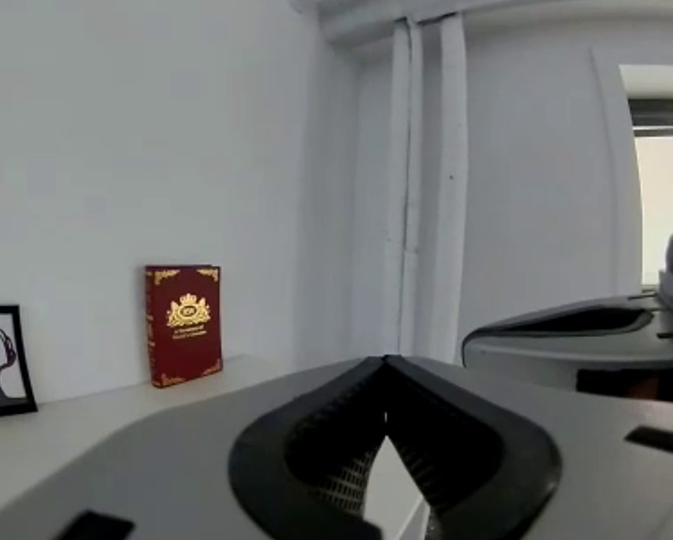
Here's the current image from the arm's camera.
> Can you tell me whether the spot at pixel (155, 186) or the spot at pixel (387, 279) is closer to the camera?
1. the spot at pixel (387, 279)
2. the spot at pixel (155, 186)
2
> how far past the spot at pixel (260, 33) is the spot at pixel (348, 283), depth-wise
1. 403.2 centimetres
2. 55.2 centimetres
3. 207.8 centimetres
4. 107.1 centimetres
2
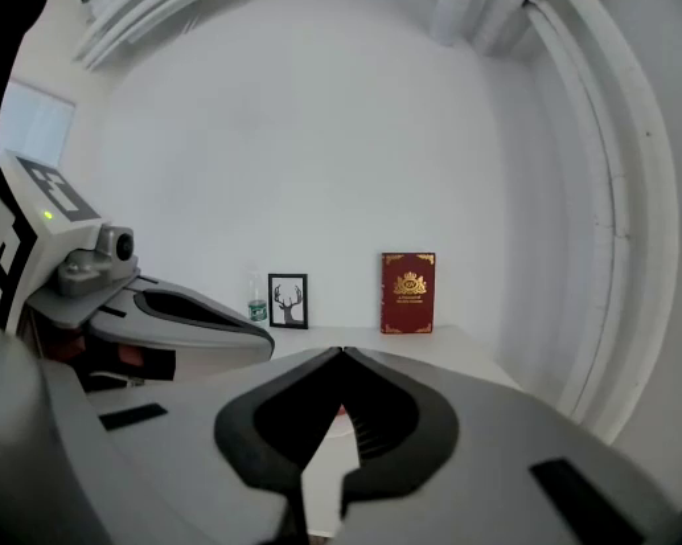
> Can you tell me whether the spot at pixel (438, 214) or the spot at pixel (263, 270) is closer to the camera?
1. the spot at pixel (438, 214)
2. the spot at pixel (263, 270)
1
